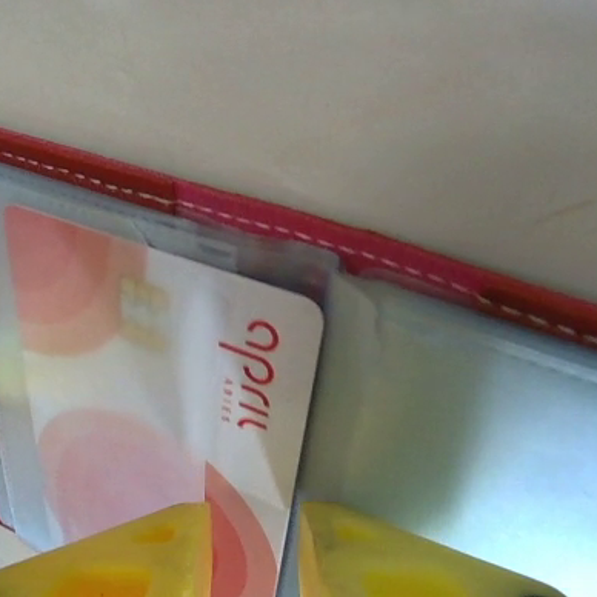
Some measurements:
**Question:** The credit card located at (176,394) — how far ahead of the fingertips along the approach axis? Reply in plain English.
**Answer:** 1.4cm or so.

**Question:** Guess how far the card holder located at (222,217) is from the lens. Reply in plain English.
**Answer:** Roughly 8.4cm.

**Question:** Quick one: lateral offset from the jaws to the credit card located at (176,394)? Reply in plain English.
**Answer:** Approximately 1.3cm to the left.

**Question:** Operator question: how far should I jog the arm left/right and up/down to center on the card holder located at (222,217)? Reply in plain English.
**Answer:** Jog 0.5cm to the left and 4.7cm up.

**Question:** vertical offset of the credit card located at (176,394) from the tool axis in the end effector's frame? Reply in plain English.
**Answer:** That's 1.6cm up, gripper frame.

